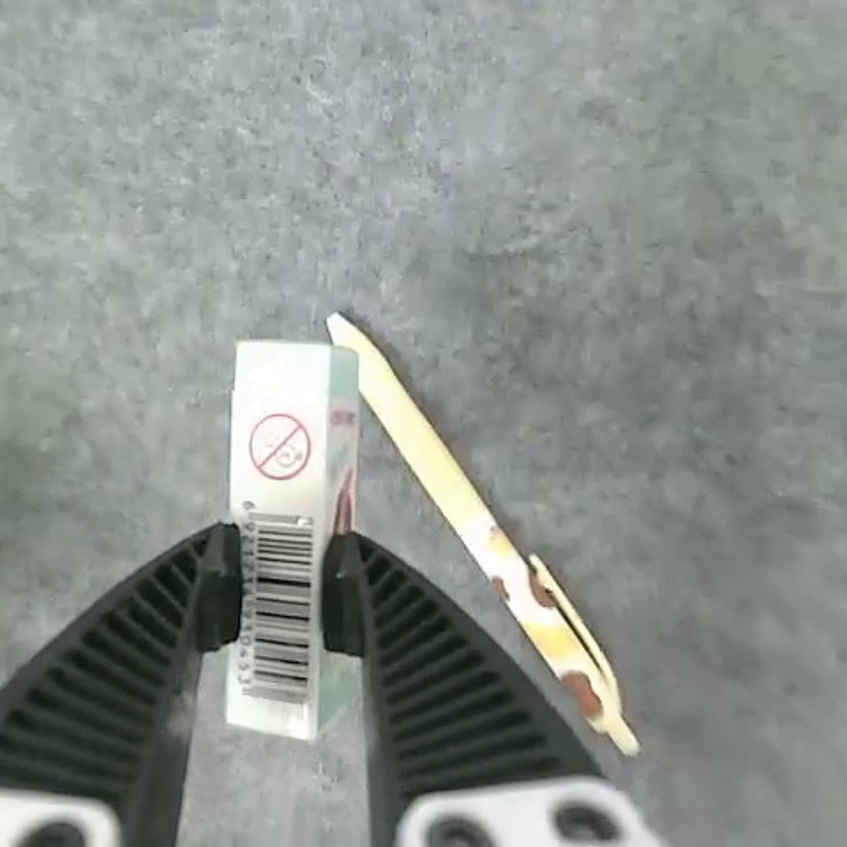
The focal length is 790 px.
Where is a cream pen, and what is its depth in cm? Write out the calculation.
Location: (477, 532)
Opposite edges: (335, 313), (640, 749)
Apparent size = sqrt((640 - 335)^2 + (749 - 313)^2) = 532 px
Physical size: about 14.5 cm
Distance = focal length * physical size / apparent size = 790 * 14.5 / 532 = 21.5 cm
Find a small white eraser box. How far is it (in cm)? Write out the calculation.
Location: (284, 512)
Opposite edges: (282, 734), (298, 342)
Apparent size = sqrt((298 - 282)^2 + (734 - 342)^2) = 392 px
Physical size: about 6.5 cm
Distance = focal length * physical size / apparent size = 790 * 6.5 / 392 = 13.1 cm
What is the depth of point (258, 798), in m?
0.222
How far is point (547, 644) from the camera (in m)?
0.215
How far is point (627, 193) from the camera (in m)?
0.228
